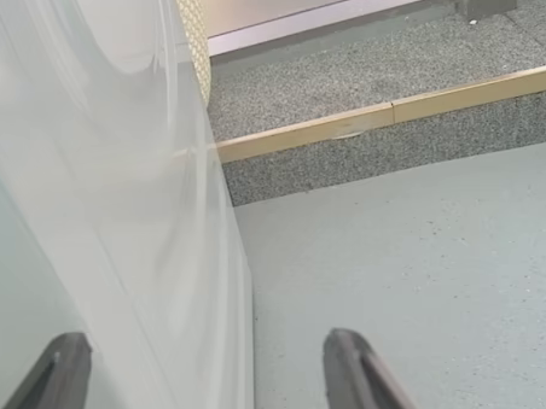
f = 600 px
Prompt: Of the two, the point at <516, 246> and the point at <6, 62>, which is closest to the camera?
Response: point at <6, 62>

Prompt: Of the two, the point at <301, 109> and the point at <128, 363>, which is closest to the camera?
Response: point at <128, 363>

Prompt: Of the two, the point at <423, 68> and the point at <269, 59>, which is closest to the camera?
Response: point at <423, 68>

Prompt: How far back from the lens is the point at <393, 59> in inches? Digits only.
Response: 41.2

